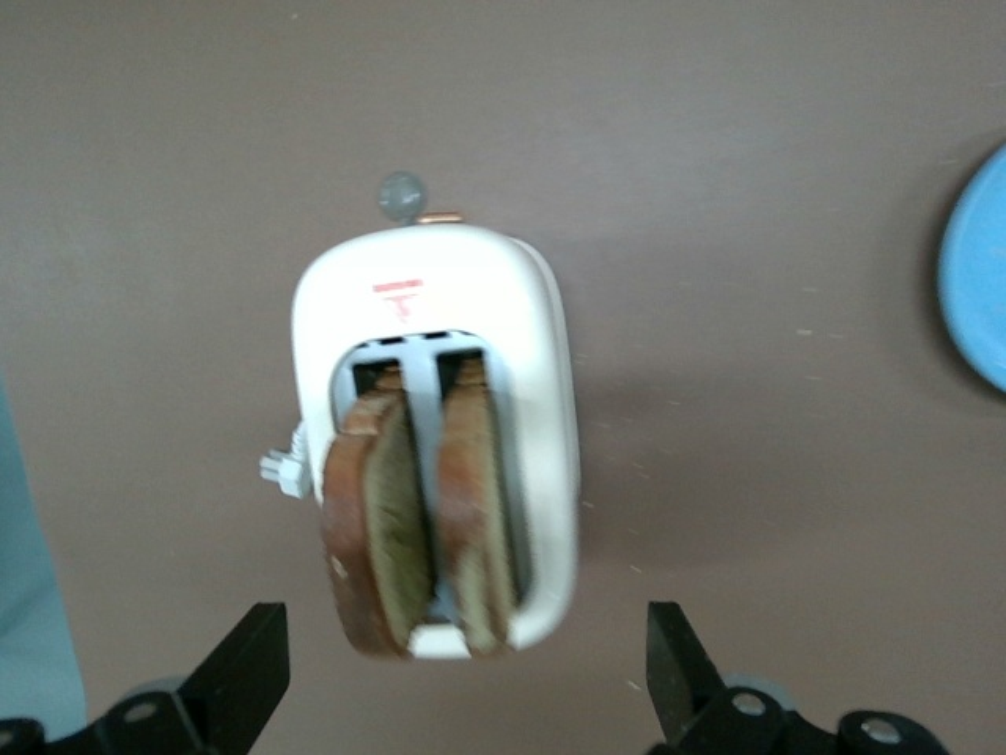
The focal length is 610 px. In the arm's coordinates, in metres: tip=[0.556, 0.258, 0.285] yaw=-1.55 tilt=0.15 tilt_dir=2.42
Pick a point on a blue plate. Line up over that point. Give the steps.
Blue plate: at (972, 260)
Where the gripper would land: (500, 506)
Gap right in the picture ≈ 0.293 m
Gap up in the picture ≈ 0.089 m
Picture right, in the arm's axes = (cos(yaw), sin(yaw)) = (cos(-1.55), sin(-1.55)) = (0.021, -1.000)
Picture up, in the arm's axes = (-sin(yaw), cos(yaw)) = (1.000, 0.021)
Move = gap right * picture right + gap up * picture up = 0.293 * (0.021, -1.000) + 0.089 * (1.000, 0.021) = (0.095, -0.291) m
Goal = tip + move = (0.556, 0.258) + (0.095, -0.291) = (0.651, -0.033) m
Length of the move = sqrt(0.095^2 + (-0.291)^2) = 0.306 m
Lined up before moving (within 0.02 m)? 0.306 >= 0.02, so no
